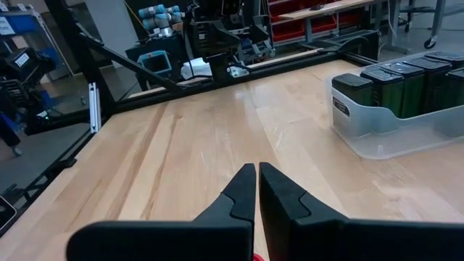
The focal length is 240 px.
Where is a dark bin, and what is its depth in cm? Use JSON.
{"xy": [351, 84], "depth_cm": 32.3}
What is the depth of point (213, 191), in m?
0.324
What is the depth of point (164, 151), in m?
0.456
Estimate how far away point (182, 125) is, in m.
0.544
